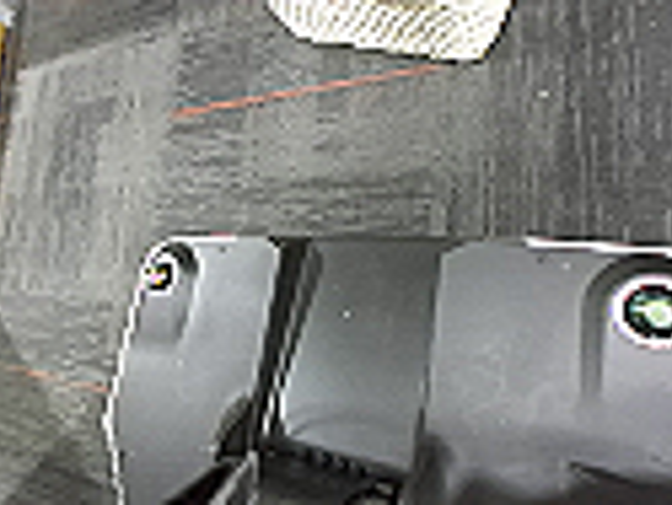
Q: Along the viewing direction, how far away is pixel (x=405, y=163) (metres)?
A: The range from the camera to pixel (x=405, y=163) is 0.779 metres.
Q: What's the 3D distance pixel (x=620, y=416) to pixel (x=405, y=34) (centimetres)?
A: The 3D distance between pixel (x=620, y=416) and pixel (x=405, y=34) comes to 60.2 centimetres.
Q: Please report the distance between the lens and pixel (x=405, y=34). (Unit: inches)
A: Along the camera's viewing axis, pixel (x=405, y=34) is 28.7 inches out.
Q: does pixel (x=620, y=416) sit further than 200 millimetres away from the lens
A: yes
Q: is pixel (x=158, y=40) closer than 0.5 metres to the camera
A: no
